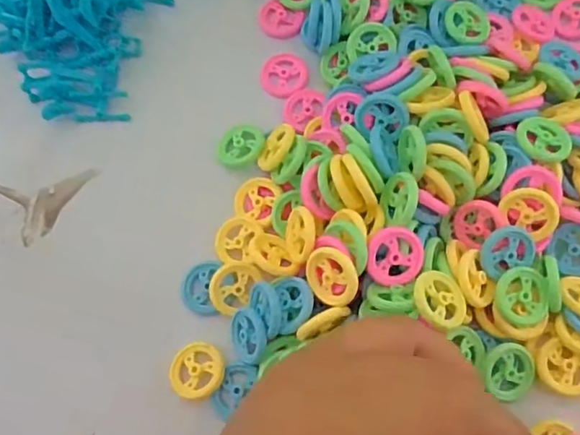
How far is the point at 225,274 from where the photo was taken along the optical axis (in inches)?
11.57

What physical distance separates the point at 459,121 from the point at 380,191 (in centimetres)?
5.7

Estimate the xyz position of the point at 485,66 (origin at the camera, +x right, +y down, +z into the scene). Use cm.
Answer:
(11.5, -8.7, 30.7)

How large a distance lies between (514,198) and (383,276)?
80 millimetres

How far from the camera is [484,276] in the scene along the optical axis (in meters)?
0.27

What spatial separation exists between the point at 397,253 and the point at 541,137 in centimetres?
10.2

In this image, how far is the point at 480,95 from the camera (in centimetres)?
29.4

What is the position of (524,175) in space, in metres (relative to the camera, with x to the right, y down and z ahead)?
(0.124, -0.021, 0.272)

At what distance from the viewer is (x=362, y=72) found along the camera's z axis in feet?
1.01

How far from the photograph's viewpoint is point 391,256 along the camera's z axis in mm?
265

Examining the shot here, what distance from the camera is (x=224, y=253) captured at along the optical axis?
0.30 m

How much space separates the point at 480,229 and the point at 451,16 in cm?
14.0

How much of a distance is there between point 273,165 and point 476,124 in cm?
11.5

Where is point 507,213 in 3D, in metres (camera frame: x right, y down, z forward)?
(0.115, -0.002, 0.272)

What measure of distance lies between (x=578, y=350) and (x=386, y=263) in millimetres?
108

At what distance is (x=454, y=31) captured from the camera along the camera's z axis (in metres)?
0.33

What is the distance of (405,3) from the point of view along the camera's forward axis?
0.34 m

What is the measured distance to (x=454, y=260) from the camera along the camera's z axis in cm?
26.4
